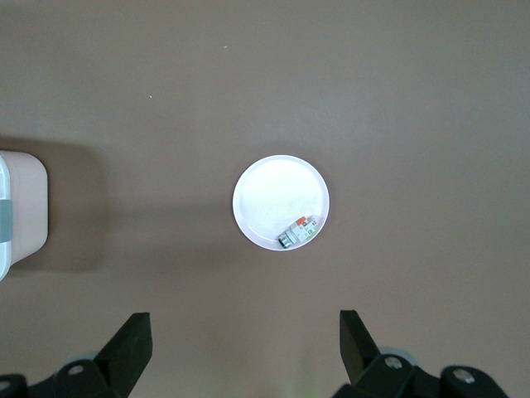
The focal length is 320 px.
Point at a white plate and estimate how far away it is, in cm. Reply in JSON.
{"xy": [280, 190], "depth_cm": 62.3}
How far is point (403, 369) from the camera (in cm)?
10.0
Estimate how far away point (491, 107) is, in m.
0.61
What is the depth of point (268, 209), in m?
0.63
